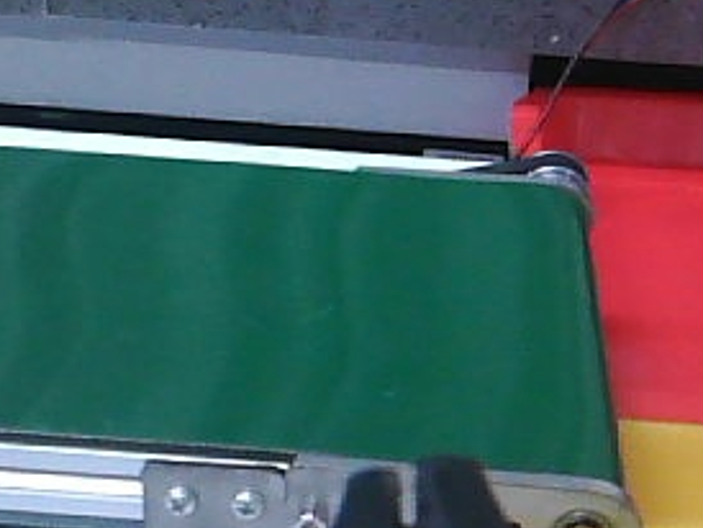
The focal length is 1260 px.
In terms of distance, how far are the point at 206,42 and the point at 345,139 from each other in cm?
8.1

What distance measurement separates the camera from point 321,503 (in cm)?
29.0

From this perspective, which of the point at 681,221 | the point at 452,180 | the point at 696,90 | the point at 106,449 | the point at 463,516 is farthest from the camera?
the point at 696,90

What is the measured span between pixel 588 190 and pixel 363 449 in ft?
0.533

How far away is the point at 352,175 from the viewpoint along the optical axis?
415 millimetres

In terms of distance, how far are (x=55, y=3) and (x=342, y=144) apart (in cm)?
14.7

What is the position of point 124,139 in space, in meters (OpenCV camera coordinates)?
(-0.108, -0.059, 0.604)

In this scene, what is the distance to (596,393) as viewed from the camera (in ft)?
1.036

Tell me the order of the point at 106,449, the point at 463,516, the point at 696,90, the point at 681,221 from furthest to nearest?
the point at 696,90, the point at 681,221, the point at 106,449, the point at 463,516

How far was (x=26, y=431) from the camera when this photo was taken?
0.971 ft

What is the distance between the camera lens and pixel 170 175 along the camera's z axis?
41.2 centimetres

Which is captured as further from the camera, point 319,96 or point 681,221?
point 319,96

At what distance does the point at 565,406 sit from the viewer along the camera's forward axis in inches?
12.22

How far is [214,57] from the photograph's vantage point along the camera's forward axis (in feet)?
1.920

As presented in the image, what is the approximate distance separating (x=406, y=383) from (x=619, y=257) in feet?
0.709

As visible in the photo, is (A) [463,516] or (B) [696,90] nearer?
(A) [463,516]

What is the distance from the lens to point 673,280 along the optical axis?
49.5 cm

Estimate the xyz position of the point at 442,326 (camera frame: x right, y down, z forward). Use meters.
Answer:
(0.025, 0.017, 0.341)

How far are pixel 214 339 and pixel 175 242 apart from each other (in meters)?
0.055

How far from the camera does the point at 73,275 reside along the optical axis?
35.7 centimetres

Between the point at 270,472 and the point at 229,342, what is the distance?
0.052 meters

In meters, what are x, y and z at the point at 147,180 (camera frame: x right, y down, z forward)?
(-0.066, -0.027, 0.410)
